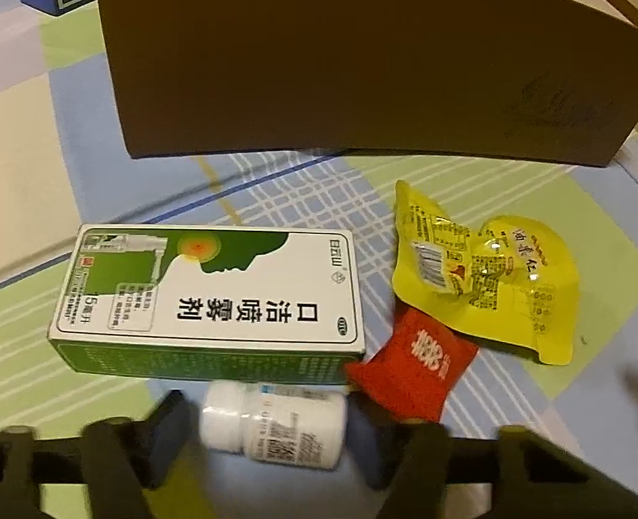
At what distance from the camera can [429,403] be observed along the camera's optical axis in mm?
155

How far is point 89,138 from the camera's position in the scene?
239 mm

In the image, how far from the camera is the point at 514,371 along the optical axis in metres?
0.193

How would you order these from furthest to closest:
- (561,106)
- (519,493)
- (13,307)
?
(561,106)
(13,307)
(519,493)

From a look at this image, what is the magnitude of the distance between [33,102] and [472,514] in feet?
1.113

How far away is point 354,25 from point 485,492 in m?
0.203

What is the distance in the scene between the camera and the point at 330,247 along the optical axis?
18.2 cm

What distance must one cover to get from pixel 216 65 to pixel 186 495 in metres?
0.183

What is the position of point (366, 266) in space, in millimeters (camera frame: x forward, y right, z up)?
(217, 22, -3)

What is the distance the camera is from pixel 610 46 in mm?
208

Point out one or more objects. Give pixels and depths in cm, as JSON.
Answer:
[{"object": "bottle", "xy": [274, 426], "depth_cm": 13.9}]

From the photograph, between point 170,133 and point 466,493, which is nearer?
point 466,493

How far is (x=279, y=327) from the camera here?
158 mm

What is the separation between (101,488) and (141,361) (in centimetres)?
9.4

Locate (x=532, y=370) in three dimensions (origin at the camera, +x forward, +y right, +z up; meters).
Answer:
(0.195, 0.101, -0.050)

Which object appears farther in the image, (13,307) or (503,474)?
(13,307)

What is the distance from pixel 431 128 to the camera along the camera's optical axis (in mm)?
253

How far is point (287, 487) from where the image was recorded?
0.498 feet
